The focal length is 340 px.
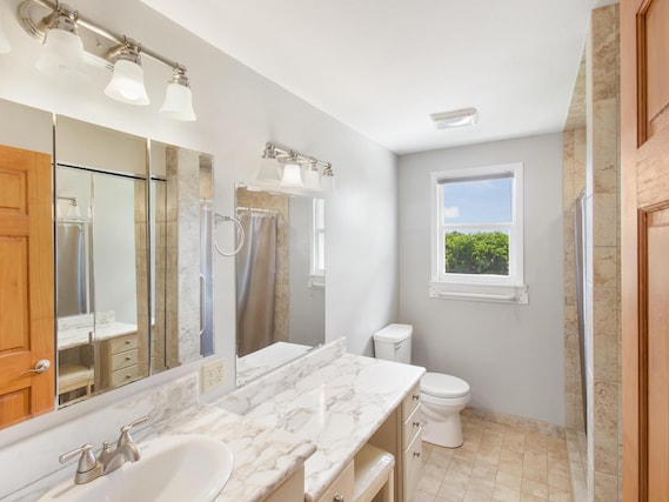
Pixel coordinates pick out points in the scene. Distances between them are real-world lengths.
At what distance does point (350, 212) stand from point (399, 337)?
1120 mm

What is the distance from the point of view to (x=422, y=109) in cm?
223

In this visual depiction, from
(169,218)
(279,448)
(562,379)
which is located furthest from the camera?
(562,379)

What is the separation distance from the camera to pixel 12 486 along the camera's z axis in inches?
34.0

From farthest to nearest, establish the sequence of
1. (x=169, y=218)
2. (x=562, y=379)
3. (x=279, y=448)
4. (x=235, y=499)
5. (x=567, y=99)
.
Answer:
(x=562, y=379)
(x=567, y=99)
(x=169, y=218)
(x=279, y=448)
(x=235, y=499)

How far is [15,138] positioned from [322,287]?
1.60 meters

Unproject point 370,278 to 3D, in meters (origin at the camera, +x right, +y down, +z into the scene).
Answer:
(0.30, 0.22, 2.81)

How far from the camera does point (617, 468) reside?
1374mm

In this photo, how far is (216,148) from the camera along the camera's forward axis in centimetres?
146

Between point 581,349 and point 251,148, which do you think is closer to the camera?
point 251,148

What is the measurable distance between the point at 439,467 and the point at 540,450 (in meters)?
0.83

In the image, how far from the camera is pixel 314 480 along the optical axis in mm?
1094

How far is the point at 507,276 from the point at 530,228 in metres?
0.45

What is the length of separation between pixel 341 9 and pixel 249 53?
1.57 feet

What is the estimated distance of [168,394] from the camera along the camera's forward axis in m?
1.24

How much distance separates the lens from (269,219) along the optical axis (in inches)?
70.1

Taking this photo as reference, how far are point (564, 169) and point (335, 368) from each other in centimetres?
234

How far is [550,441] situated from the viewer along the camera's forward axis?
8.78ft

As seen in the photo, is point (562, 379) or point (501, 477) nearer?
point (501, 477)

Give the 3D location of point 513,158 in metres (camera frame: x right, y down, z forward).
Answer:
(1.50, -0.79, 2.86)

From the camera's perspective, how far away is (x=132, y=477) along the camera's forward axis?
957mm

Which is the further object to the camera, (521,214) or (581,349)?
(521,214)

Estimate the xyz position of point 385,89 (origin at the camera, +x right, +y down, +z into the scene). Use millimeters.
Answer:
(290, -927, 1941)
